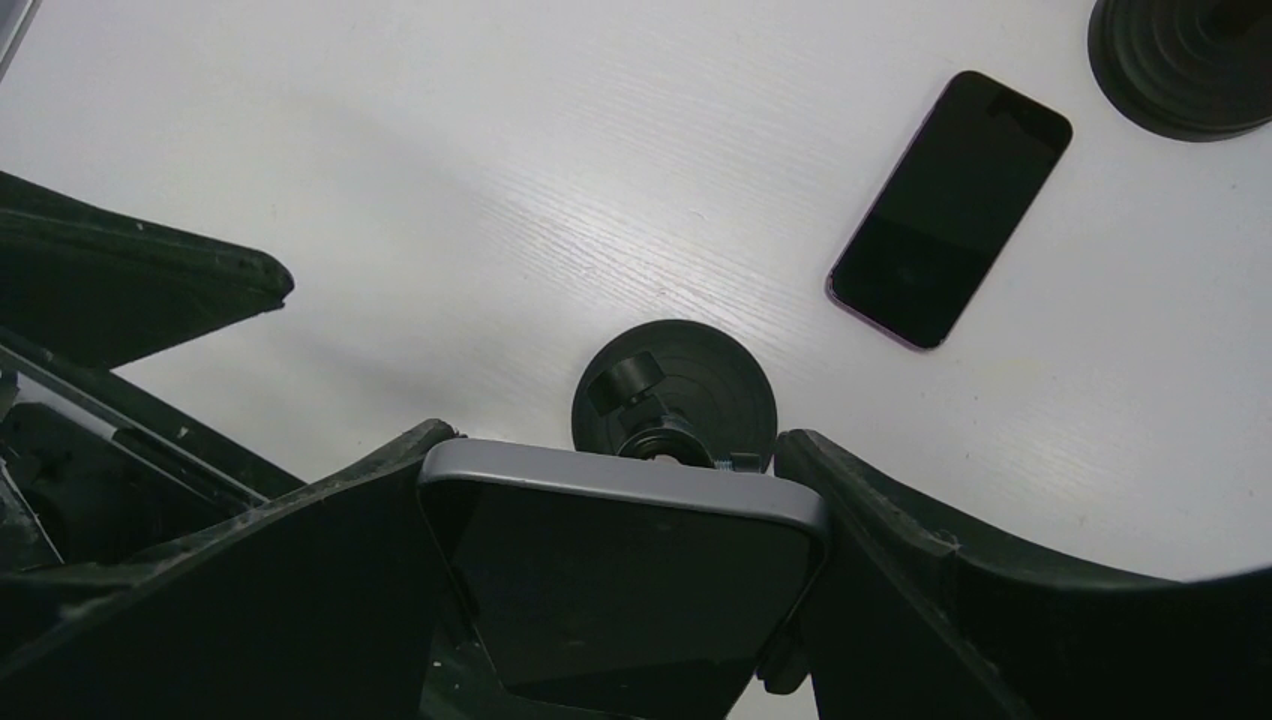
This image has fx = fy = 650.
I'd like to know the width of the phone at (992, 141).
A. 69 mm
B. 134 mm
A
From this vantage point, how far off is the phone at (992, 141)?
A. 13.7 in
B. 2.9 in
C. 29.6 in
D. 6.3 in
A
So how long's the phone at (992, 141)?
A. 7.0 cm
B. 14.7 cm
B
